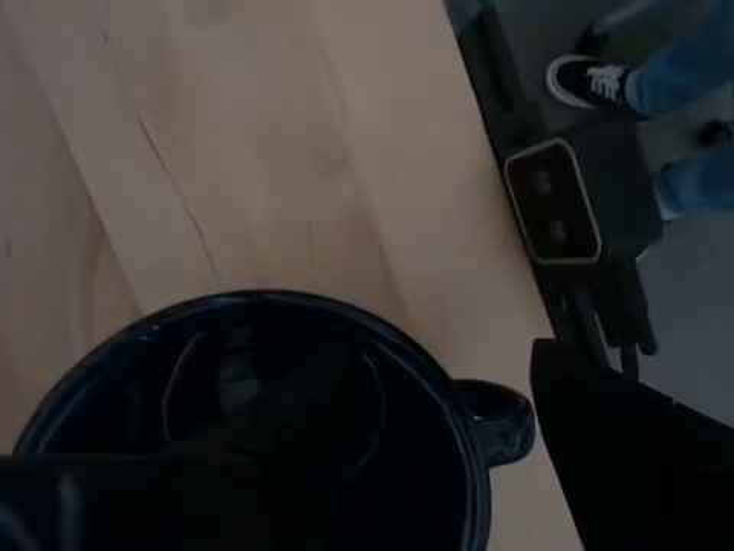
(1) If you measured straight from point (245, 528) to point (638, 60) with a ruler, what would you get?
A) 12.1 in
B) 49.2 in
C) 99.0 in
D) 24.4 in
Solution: B
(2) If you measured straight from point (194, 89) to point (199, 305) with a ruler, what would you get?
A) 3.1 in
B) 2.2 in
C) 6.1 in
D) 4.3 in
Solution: D
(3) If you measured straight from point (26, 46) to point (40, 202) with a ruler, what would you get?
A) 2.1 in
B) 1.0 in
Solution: A
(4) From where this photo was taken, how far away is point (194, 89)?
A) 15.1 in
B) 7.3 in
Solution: B
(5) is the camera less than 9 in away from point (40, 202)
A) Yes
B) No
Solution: A
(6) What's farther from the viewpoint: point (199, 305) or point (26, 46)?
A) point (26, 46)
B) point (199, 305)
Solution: A
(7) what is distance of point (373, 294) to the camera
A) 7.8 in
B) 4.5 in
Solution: A
